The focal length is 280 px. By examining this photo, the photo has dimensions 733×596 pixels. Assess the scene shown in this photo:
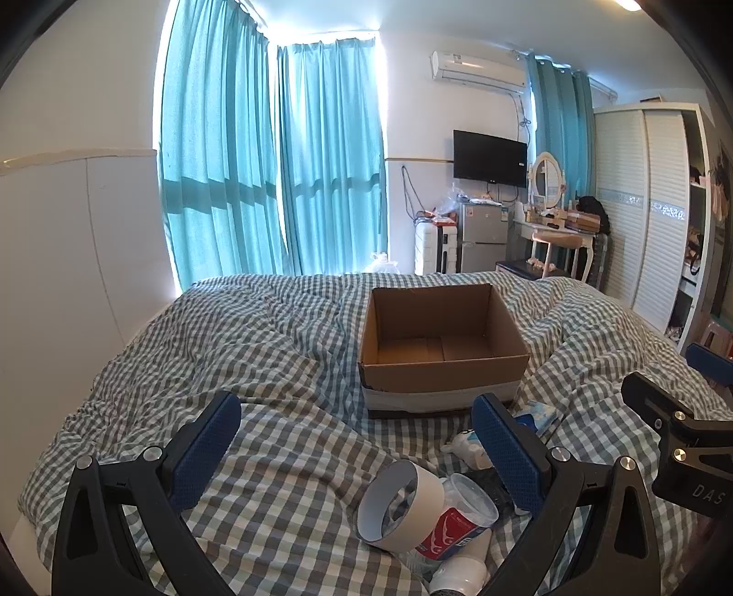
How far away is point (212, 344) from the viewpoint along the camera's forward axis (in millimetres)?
429

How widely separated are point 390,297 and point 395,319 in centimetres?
4.4

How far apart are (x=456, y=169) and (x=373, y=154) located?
728 mm

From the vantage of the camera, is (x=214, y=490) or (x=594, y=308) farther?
(x=594, y=308)

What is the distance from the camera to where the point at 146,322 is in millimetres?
702

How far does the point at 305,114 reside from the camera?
198.5 cm

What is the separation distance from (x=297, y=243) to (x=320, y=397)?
225.2 cm

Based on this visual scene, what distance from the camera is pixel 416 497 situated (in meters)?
0.166

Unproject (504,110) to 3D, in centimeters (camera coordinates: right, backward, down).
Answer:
(133.0, -177.2, -183.2)

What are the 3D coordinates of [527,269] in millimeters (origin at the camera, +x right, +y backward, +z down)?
(1138, -1601, -297)

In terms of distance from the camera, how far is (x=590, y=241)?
1792 millimetres

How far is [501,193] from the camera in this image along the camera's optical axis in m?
2.111

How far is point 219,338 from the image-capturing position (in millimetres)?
446

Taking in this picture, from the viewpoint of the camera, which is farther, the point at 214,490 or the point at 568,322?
the point at 568,322

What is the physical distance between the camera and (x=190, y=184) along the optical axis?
1.010 meters

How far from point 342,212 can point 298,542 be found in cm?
248.1

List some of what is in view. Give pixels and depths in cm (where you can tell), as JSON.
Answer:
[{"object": "bed", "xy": [275, 330]}, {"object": "box", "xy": [440, 361]}, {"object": "tape roll", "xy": [398, 507], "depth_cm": 22.5}]
